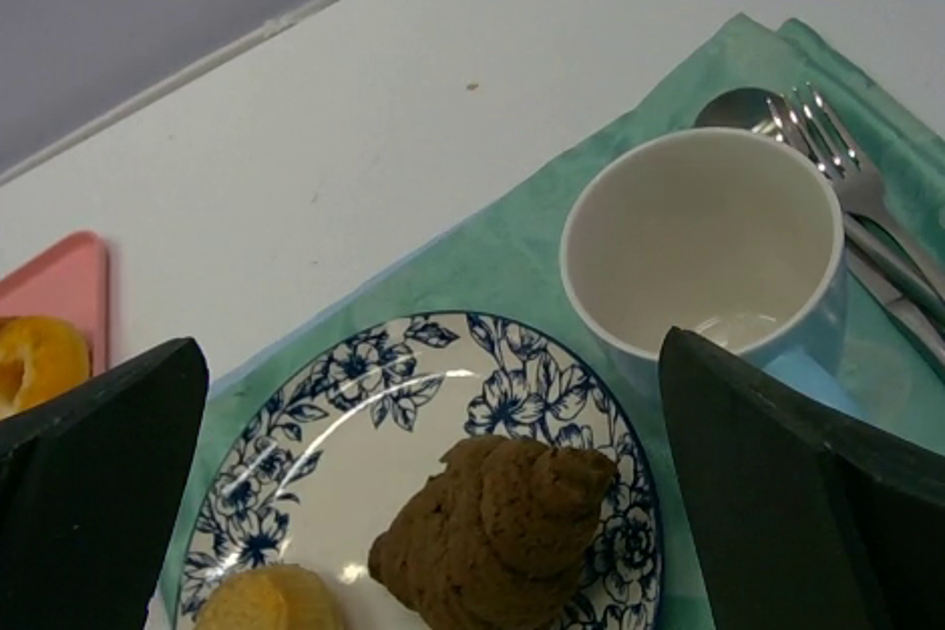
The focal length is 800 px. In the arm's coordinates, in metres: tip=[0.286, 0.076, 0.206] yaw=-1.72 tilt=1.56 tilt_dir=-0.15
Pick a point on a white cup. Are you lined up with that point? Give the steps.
White cup: pixel (706, 232)
Spot straight below the gripper: (671, 582)
Gap right in the picture ≈ 0.043 m
Gap up in the picture ≈ 0.106 m
Picture right, in the arm's axes = (cos(yaw), sin(yaw)) = (cos(-1.72), sin(-1.72)) = (-0.149, -0.989)
Picture up, in the arm's axes = (-sin(yaw), cos(yaw)) = (0.989, -0.149)
Move = gap right · picture right + gap up · picture up = 0.043 · (-0.149, -0.989) + 0.106 · (0.989, -0.149) = (0.098, -0.058) m
Target = tip + move = (0.286, 0.076) + (0.098, -0.058) = (0.384, 0.018) m
Distance to move = √(0.098² + (-0.058)²) = 0.114 m
Lined up (within 0.02 m)? 0.114 ≥ 0.02, so no
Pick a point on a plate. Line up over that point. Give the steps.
Plate: pixel (344, 443)
Spot straight below the gripper: (671, 582)
Gap right in the picture ≈ -0.141 m
Gap up in the picture ≈ 0.086 m
Picture right, in the arm's axes = (cos(yaw), sin(yaw)) = (cos(-1.72), sin(-1.72)) = (-0.149, -0.989)
Picture up, in the arm's axes = (-sin(yaw), cos(yaw)) = (0.989, -0.149)
Move = gap right · picture right + gap up · picture up = -0.141 · (-0.149, -0.989) + 0.086 · (0.989, -0.149) = (0.106, 0.127) m
Target = tip + move = (0.286, 0.076) + (0.106, 0.127) = (0.392, 0.203) m
Distance to move = √(0.106² + 0.127²) = 0.165 m
Lined up before moving (within 0.02 m)? 0.165 ≥ 0.02, so no
